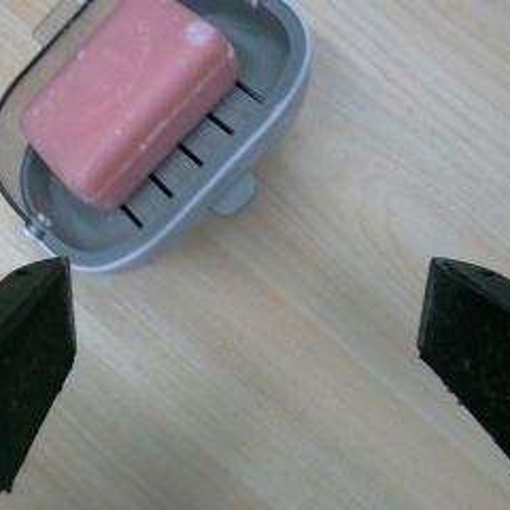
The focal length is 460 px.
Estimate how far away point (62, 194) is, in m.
0.196
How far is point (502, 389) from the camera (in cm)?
7.7
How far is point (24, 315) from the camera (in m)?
0.075
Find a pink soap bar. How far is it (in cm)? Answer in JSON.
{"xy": [130, 92], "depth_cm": 15.9}
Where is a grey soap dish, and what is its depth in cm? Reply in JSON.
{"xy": [88, 241], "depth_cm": 19.0}
